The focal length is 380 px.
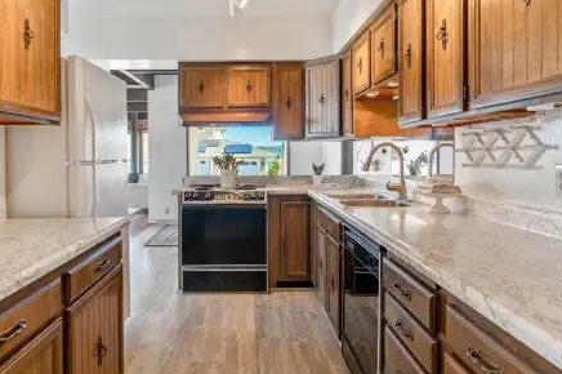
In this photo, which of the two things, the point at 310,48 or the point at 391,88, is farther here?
the point at 310,48

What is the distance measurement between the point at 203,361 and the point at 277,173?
286 cm

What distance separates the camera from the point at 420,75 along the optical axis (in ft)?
6.68

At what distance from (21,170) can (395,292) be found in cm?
206

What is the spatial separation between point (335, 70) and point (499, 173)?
2.02 metres

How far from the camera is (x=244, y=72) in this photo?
412cm

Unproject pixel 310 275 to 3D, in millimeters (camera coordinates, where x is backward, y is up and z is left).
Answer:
(-3749, -827, -258)

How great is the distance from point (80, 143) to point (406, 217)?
1.89m

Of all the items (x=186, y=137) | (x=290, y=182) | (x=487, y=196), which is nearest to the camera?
(x=487, y=196)

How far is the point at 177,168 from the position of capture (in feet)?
23.6

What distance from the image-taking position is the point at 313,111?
395cm

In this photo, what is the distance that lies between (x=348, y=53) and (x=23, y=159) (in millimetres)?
2656

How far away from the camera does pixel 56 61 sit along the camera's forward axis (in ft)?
6.40

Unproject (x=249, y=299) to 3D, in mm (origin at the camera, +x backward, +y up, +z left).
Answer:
(-3547, -1013, 301)

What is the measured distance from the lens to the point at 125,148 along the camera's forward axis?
2908 millimetres

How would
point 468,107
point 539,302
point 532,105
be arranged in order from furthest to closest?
point 468,107 → point 532,105 → point 539,302

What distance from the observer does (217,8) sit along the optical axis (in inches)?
155

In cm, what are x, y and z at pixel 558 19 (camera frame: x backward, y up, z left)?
(-115, 48, -79)

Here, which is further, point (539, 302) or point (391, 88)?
point (391, 88)

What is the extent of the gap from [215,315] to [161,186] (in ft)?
14.4

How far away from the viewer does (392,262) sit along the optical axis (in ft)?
5.44

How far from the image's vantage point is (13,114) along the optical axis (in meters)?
1.59

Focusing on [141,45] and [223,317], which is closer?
[223,317]
